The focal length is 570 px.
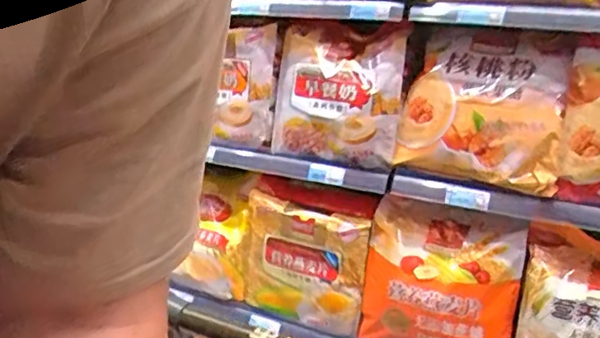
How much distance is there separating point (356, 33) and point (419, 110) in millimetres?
218

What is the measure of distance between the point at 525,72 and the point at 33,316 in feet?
3.399

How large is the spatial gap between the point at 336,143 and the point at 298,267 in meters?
0.307

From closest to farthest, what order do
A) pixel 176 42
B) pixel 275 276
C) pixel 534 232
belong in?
pixel 176 42 < pixel 534 232 < pixel 275 276

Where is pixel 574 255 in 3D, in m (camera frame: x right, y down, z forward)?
(0.507, 0.161, 1.058)

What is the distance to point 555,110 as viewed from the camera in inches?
42.28

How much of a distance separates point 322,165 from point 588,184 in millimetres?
524

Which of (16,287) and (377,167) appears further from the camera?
(377,167)

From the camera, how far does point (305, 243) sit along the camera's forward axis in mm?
1291

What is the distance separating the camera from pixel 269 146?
4.380 ft

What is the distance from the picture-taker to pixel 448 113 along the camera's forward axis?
1124mm

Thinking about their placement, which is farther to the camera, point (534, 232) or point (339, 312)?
point (339, 312)

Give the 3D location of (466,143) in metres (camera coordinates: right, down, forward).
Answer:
(0.321, -0.050, 1.107)

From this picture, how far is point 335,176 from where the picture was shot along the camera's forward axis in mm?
1252

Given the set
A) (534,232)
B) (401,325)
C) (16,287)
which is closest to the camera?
(16,287)

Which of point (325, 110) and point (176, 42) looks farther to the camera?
point (325, 110)

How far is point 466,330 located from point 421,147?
37.0cm

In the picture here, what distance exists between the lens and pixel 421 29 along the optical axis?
1250 millimetres

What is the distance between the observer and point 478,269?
114.2 cm

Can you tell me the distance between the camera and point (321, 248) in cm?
128.0

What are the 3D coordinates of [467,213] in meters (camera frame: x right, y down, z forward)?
(0.331, 0.087, 1.129)

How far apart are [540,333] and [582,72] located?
492mm

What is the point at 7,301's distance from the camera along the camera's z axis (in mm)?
340
